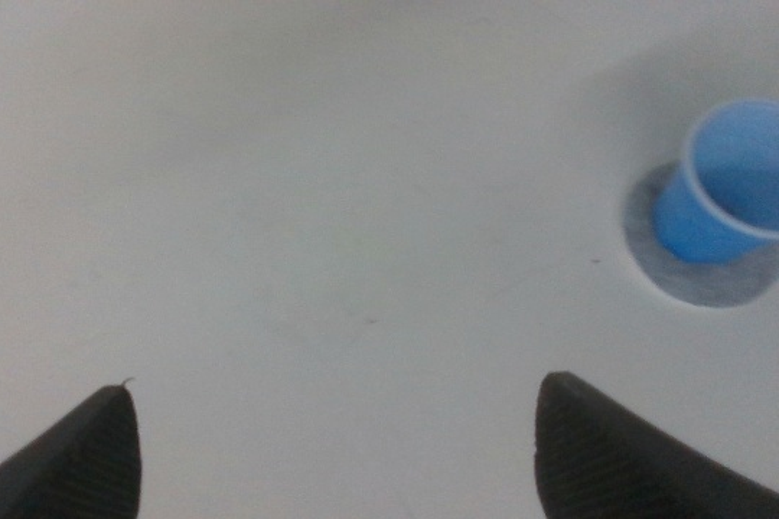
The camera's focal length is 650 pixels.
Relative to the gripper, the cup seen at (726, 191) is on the right.
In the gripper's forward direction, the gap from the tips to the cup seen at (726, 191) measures 10.0 inches.
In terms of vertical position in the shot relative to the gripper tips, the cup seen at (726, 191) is further up.
